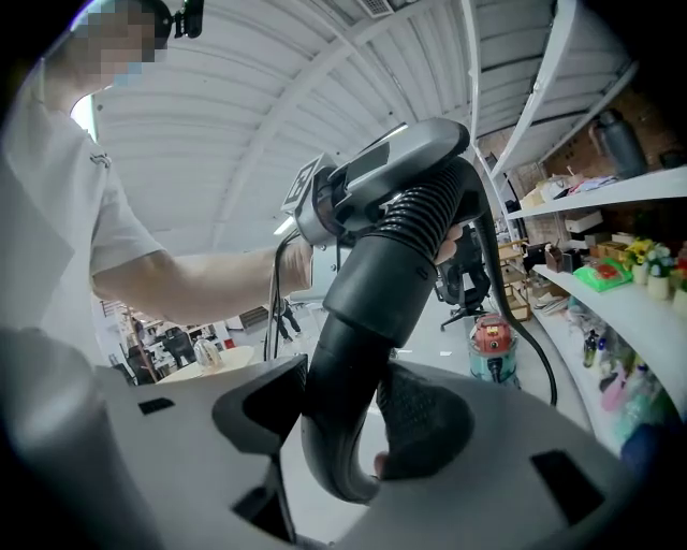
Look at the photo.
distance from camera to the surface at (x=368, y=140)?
The surface at (x=368, y=140) sits about 83.3 inches away.

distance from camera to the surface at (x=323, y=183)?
The surface at (x=323, y=183) sits about 5.1 inches away.

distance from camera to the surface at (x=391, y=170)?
The surface at (x=391, y=170) sits about 3.3 inches away.

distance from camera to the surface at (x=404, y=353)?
The surface at (x=404, y=353) sits about 62.6 inches away.

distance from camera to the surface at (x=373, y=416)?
The surface at (x=373, y=416) sits about 37.5 inches away.

